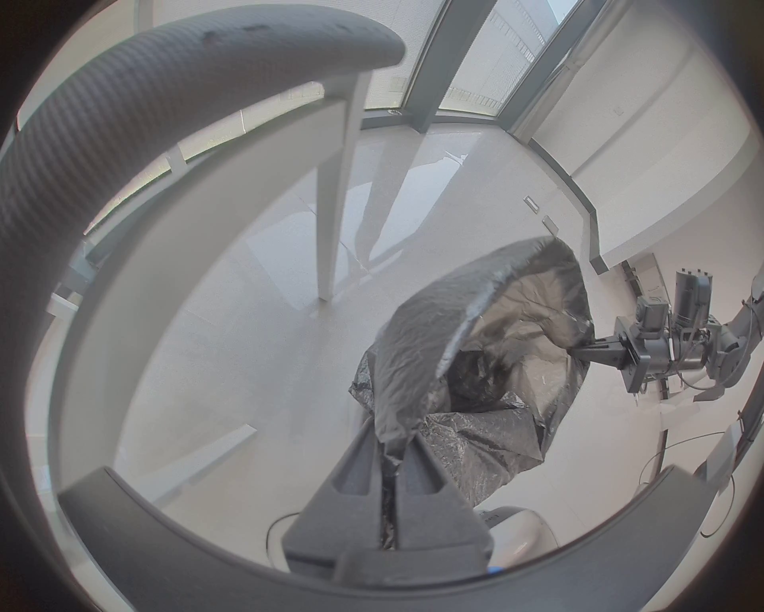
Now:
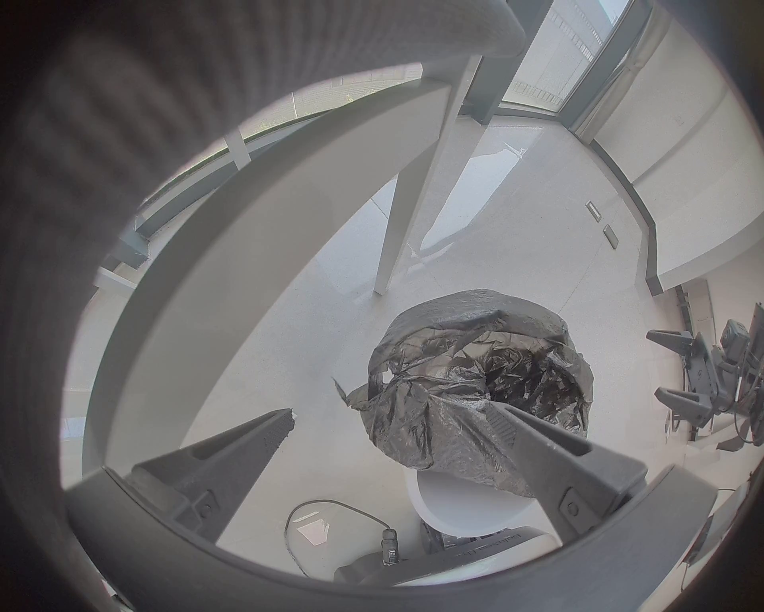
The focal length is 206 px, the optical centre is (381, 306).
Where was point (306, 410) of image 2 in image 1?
[265, 423]
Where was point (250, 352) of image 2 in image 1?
[206, 371]
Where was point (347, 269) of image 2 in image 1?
[295, 281]
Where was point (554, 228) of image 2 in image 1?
[496, 226]
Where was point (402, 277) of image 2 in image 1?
[348, 284]
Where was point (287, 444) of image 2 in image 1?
[253, 461]
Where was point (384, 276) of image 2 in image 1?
[329, 284]
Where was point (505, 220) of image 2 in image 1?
[447, 223]
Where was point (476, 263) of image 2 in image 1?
[420, 265]
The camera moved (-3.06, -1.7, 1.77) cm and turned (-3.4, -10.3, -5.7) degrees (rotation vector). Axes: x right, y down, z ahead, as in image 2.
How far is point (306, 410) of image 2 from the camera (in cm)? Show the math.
Match in image 1: (265, 423)
Lens distortion: too large to triangulate
Estimated depth: about 37.4 cm
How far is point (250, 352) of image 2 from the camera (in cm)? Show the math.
Match in image 1: (206, 371)
Lens distortion: too large to triangulate
Estimated depth: about 38.7 cm
